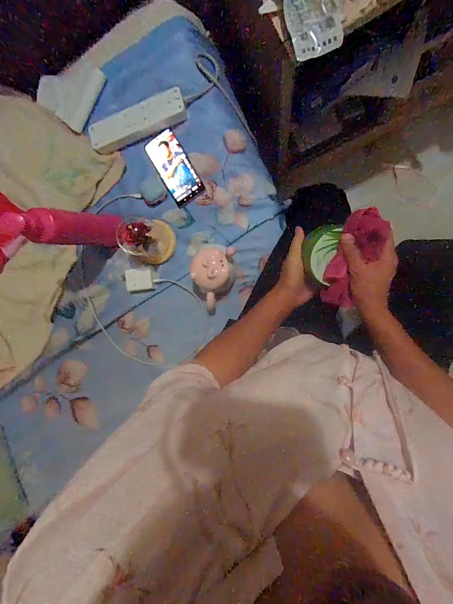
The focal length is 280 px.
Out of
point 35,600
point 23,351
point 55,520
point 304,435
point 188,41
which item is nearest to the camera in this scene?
point 35,600

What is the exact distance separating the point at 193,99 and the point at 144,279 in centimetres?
40.0

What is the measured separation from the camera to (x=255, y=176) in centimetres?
59.2

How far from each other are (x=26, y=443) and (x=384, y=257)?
0.943 m

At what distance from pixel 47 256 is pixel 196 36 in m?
0.581

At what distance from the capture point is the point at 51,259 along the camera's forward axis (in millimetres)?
653

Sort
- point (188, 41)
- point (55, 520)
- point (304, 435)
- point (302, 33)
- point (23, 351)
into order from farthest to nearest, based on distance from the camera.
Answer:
point (23, 351), point (188, 41), point (302, 33), point (304, 435), point (55, 520)

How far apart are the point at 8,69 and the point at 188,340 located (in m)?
0.683

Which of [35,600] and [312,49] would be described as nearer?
[35,600]

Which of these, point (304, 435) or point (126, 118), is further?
point (126, 118)

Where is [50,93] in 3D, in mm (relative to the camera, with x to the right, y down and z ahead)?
(-396, -468, 620)

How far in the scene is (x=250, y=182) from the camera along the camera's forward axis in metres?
0.593

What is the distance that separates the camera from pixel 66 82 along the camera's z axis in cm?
62.0

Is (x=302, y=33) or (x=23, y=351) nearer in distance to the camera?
(x=302, y=33)

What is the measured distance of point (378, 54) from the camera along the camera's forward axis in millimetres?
466

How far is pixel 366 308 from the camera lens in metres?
0.444

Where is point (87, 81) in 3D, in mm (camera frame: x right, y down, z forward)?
(-309, -491, 615)

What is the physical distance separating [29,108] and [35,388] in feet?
2.193

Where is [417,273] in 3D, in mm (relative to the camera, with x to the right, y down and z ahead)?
(306, -45, 441)

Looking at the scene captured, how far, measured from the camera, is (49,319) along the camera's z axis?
692 mm

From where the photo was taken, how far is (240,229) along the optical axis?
1.985 feet

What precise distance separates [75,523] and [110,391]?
57.6 cm

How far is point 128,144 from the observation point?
24.21 inches
